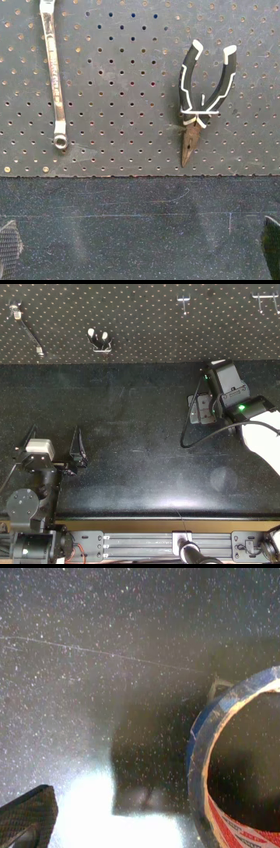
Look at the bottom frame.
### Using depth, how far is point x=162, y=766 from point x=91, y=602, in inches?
About 4 in, straight-line.

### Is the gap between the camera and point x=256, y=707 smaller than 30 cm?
yes

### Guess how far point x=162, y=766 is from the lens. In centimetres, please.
The camera is 14 cm from point x=162, y=766.

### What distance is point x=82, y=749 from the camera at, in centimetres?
Roughly 15 cm.

